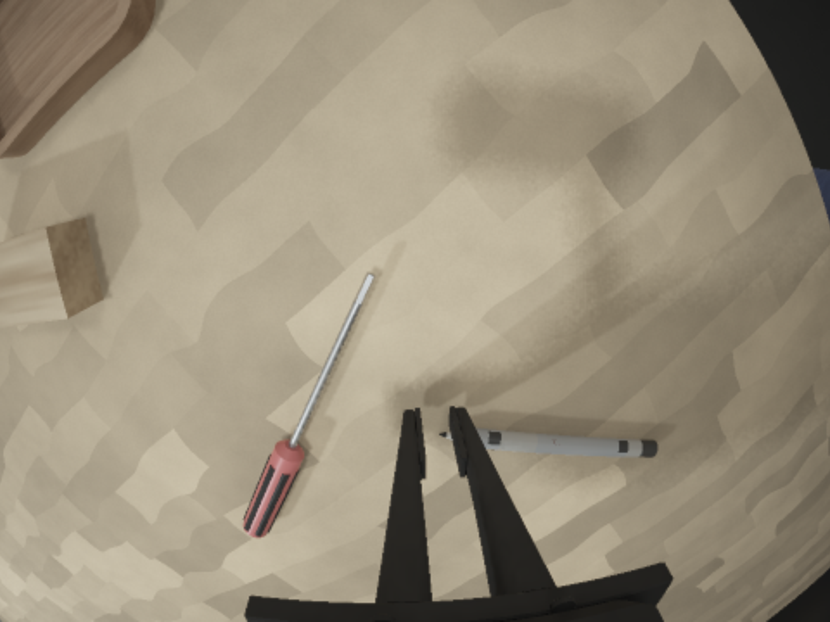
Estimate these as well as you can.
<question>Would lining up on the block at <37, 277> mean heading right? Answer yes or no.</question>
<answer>No.</answer>
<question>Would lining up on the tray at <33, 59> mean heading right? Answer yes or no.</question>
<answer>No.</answer>
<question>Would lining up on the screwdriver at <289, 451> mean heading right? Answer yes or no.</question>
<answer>No.</answer>
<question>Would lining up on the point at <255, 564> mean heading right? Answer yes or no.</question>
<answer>No.</answer>
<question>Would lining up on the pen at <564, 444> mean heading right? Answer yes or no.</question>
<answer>Yes.</answer>
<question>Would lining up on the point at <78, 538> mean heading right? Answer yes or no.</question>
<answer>No.</answer>
